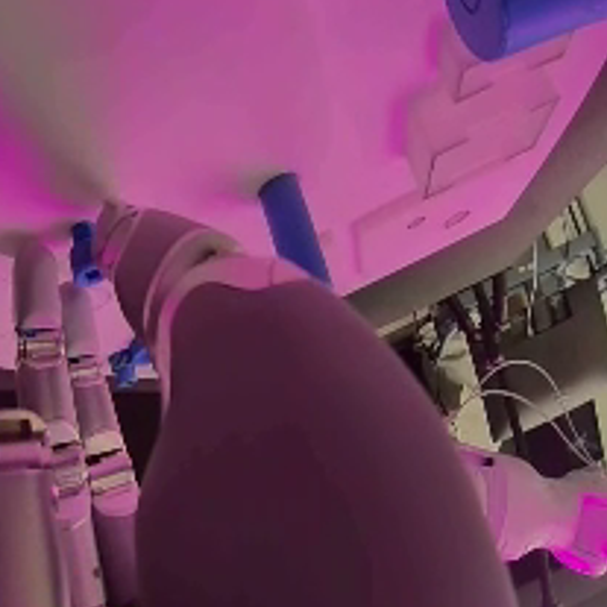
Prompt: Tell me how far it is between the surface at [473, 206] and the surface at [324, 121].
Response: 18.9 cm

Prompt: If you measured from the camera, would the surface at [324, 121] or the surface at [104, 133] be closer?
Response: the surface at [104, 133]

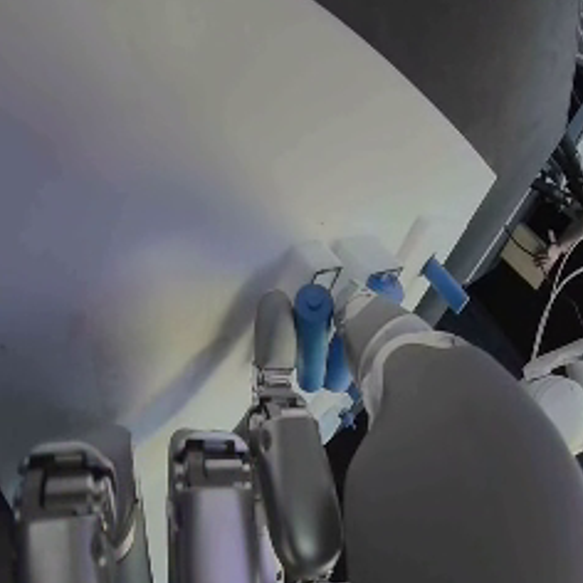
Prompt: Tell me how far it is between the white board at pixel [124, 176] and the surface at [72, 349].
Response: 3.8 cm

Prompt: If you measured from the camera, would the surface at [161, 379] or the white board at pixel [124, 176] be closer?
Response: the white board at pixel [124, 176]

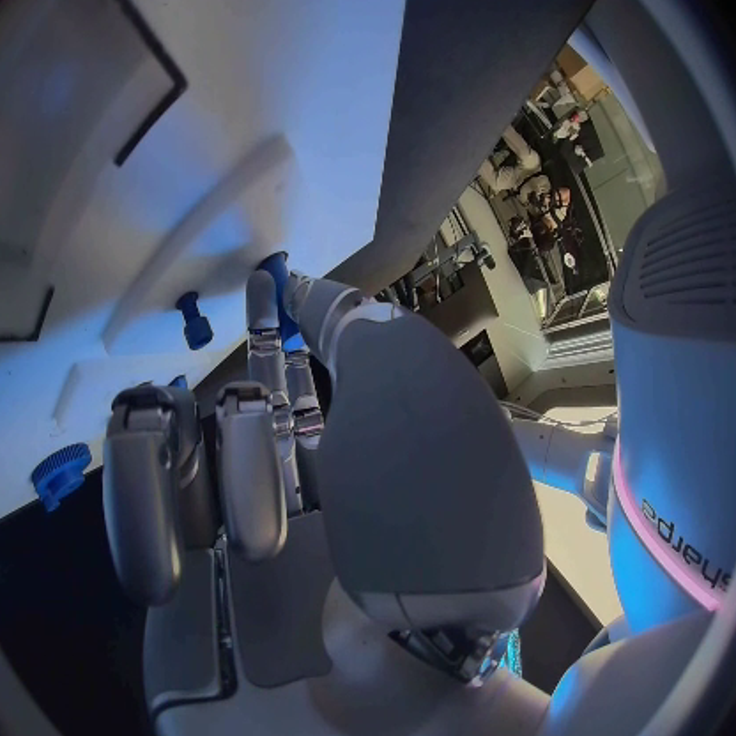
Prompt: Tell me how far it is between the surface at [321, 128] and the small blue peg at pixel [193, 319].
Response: 8.6 cm

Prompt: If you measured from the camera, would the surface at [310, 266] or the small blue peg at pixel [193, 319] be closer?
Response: the small blue peg at pixel [193, 319]

